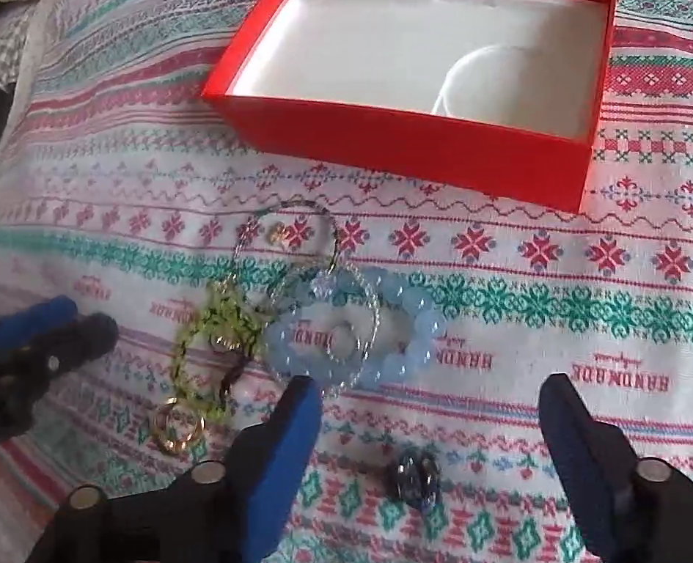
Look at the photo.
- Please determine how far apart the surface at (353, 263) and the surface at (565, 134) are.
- about 11 cm
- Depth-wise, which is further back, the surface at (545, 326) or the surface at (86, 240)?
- the surface at (86, 240)
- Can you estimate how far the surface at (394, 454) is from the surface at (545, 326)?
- about 8 cm
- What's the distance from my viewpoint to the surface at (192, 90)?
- about 28 cm
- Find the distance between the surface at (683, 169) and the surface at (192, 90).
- about 30 cm
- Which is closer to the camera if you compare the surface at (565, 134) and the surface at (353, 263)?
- the surface at (565, 134)
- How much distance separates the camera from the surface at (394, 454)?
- about 17 cm
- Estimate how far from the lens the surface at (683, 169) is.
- about 15 cm
